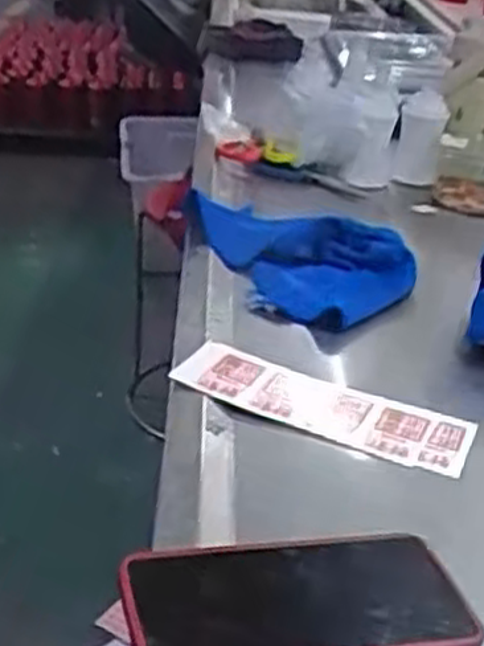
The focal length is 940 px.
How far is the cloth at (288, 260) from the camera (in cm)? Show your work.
Edge pixels: (190, 218), (416, 260)
Real span ≈ 21.1 cm
Span in pixels = sqrt((416 - 190)^2 + (260 - 218)^2) = 230 px
Distance from the camera = focal length * real span / span in pixels = 940 * 21.1 / 230 = 86.2 cm
